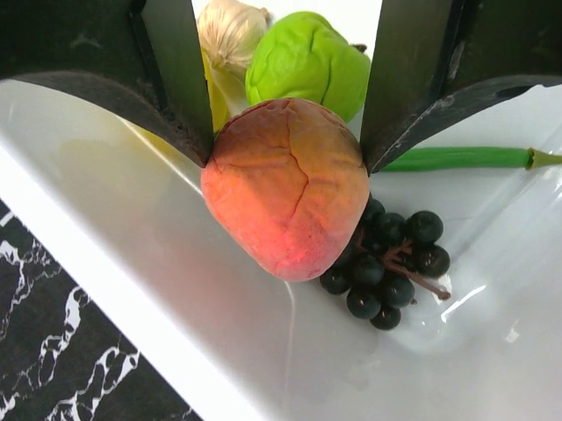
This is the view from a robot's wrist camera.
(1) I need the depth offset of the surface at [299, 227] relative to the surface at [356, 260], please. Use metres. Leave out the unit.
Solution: -0.086
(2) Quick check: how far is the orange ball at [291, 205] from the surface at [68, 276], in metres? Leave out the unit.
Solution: 0.254
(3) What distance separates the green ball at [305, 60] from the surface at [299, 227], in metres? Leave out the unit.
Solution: 0.098
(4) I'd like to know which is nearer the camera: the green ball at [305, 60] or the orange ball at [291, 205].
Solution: orange ball
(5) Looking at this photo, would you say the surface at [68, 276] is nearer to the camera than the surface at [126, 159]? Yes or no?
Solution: No.
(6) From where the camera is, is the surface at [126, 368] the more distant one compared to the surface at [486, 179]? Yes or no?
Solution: Yes.
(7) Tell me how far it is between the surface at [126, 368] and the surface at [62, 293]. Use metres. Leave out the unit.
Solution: 0.079
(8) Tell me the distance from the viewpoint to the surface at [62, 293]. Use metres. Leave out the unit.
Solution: 0.299
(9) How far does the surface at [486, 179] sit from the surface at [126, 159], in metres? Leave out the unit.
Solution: 0.201
